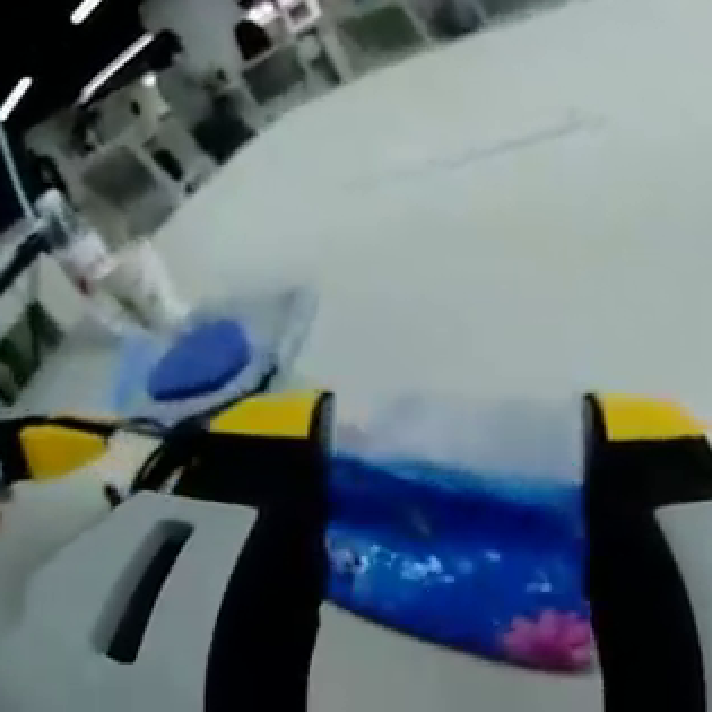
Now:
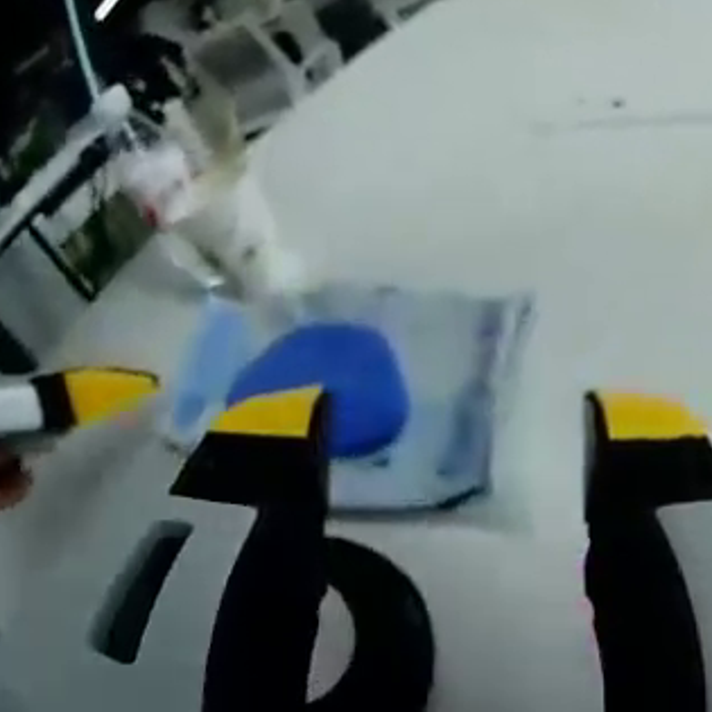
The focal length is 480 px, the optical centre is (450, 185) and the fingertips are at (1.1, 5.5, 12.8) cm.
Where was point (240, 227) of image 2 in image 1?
[144, 278]
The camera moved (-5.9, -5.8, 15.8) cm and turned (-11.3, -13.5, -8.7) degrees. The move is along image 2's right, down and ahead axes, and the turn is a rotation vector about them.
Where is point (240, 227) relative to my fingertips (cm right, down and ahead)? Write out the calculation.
Same point in image 1: (144, 278)
Lens distortion: too large to triangulate
Depth ~ 28.9 cm
Right of the camera ~ -13.6 cm
Down from the camera ~ 2.7 cm
From the fingertips = (right, down, depth) - fingertips = (-13.6, 2.7, 28.9) - (1.1, 5.5, 12.8) = (-14.7, -2.8, 16.1) cm
Between the fingers? no
